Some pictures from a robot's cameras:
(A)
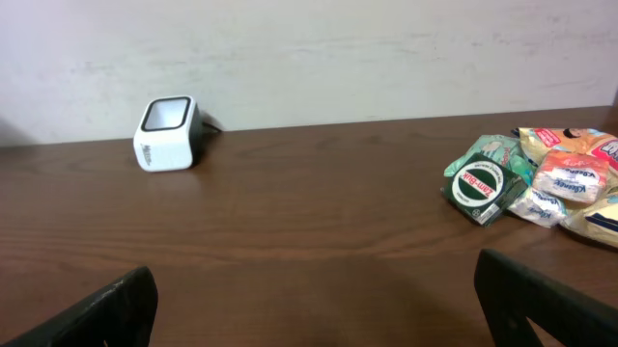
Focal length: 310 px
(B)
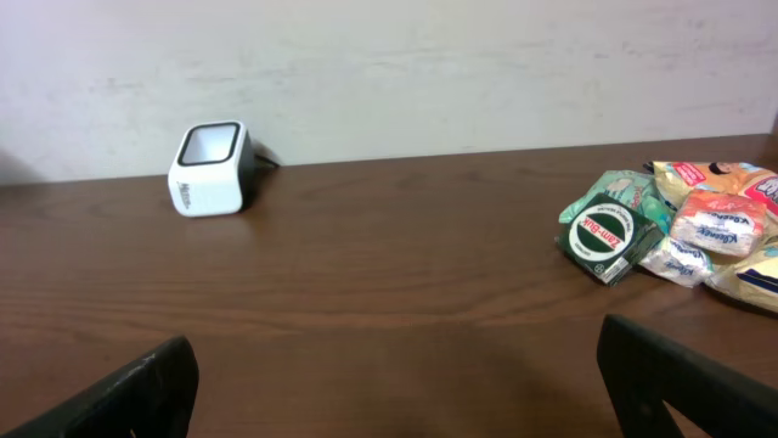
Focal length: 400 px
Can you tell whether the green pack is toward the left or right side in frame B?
right

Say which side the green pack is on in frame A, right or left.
right

